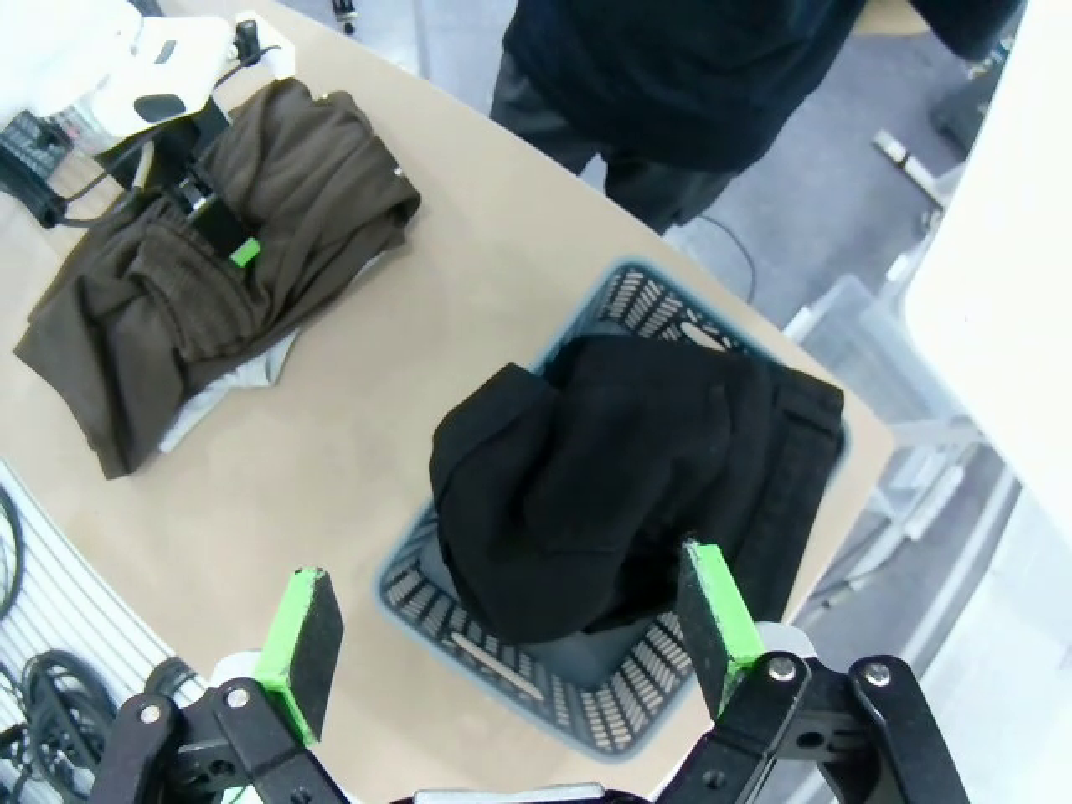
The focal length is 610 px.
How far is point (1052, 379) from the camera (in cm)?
57.3
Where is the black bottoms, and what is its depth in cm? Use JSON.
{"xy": [618, 476], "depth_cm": 34.5}
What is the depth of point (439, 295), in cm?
52.8
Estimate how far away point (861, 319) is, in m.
1.41
